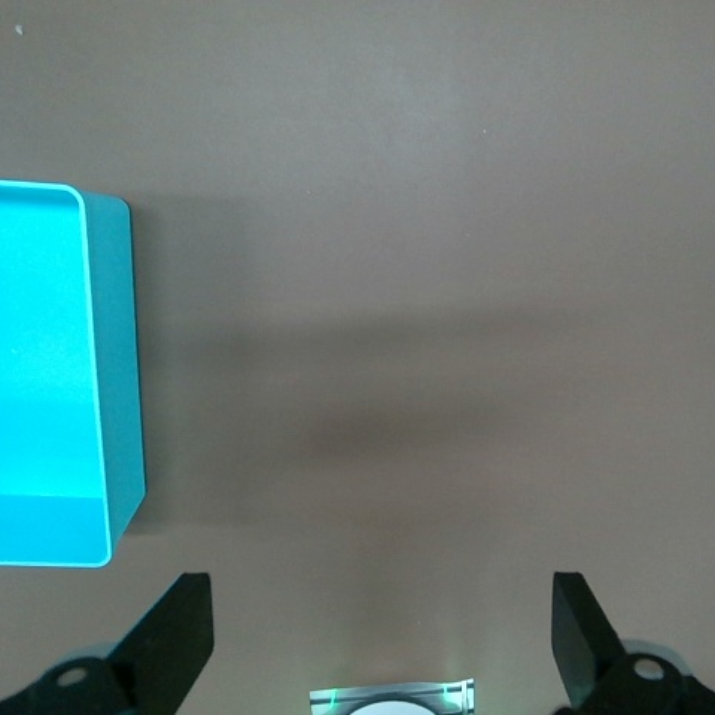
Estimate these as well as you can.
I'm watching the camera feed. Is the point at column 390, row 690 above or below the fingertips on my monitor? Below.
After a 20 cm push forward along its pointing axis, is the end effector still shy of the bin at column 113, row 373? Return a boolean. true
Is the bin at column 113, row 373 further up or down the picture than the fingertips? Up.
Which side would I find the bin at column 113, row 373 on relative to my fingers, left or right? Left.
